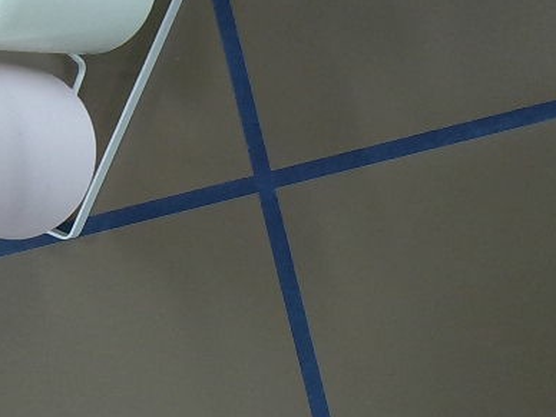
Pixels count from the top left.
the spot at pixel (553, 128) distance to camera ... 36.9 centimeters
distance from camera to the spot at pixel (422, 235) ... 37.1 centimeters
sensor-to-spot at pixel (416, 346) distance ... 37.2 centimeters
